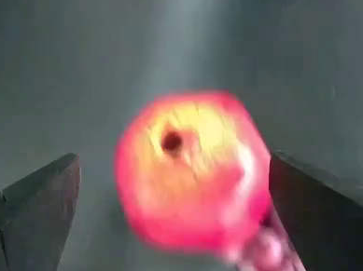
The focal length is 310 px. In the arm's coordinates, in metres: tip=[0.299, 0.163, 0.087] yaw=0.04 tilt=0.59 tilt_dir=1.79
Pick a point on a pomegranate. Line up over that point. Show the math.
Pomegranate: pixel (191, 170)
Where the gripper would land: (183, 171)
Offset right in the picture: about 0.004 m
Offset up in the picture: about 0.000 m
Picture right, in the arm's axes = (cos(yaw), sin(yaw)) = (cos(0.04), sin(0.04)) = (0.999, 0.040)
Picture up, in the arm's axes = (-sin(yaw), cos(yaw)) = (-0.040, 0.999)
Move = offset right * picture right + offset up * picture up = 0.004 * (0.999, 0.040) + 0.000 * (-0.040, 0.999) = (0.004, 0.000) m
Goal = tip + move = (0.299, 0.163) + (0.004, 0.000) = (0.303, 0.163) m
Length of the move = sqrt(0.004^2 + 0.000^2) = 0.004 m
Lined up before moving (within 0.02 m)? 0.004 < 0.02, so yes
